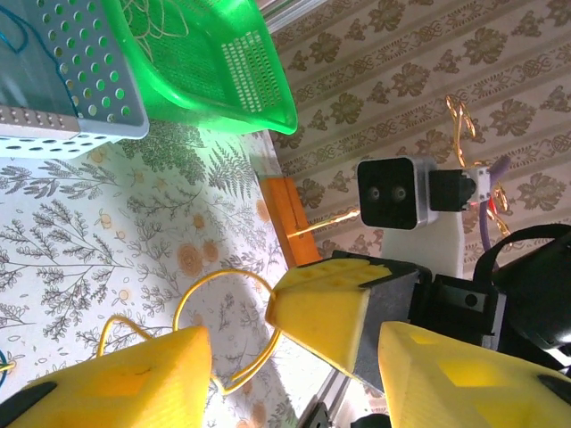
Between point column 431, row 219 and point column 109, row 262, which is at greater depth?
=> Point column 109, row 262
What is the true 3D distance from point column 431, row 219 to point column 121, row 110?
=> 24.3 cm
Does point column 340, row 153 fall at a range of less than 100 cm from the camera? Reply YES or NO.
=> YES
I'm trying to figure out if point column 121, row 110 or point column 27, row 341 is closer to the camera. Which?
=> Point column 27, row 341
what is distance of point column 393, row 253 to the camera
=> 21.7 cm
Say the depth of point column 96, row 89.
=> 28.0 cm
